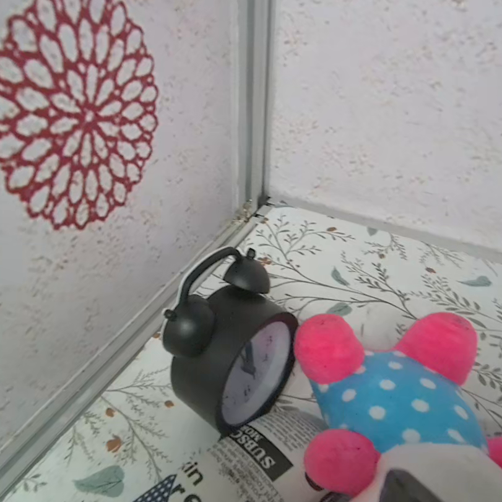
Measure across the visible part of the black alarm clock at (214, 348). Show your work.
Physical span: about 8.1 cm
Opposite edges: (171, 376), (280, 307)
Span in pixels = sqrt((280 - 171)^2 + (376 - 307)^2) = 129 px
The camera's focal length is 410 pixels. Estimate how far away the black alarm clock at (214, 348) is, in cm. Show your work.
Depth = focal length * physical span / span in pixels = 410 * 8.1 / 129 = 25.7 cm
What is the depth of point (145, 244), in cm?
41.9
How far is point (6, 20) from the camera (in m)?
0.252
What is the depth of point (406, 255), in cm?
40.2
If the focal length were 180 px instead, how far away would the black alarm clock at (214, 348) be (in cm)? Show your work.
Depth = focal length * physical span / span in pixels = 180 * 8.1 / 129 = 11.3 cm
